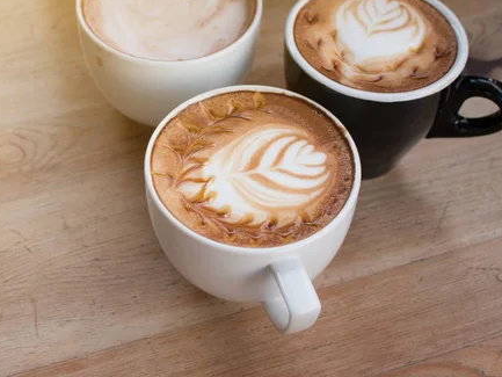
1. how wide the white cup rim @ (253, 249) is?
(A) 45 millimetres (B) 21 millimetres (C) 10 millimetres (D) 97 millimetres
D
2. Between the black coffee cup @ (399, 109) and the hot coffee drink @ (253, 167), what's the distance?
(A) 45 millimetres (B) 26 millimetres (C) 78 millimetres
C
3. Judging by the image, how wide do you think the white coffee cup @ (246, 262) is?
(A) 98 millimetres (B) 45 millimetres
A
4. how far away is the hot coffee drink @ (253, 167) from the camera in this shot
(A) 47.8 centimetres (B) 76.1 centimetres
A
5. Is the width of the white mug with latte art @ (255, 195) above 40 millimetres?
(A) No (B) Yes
B
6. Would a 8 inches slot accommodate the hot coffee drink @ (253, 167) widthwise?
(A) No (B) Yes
B
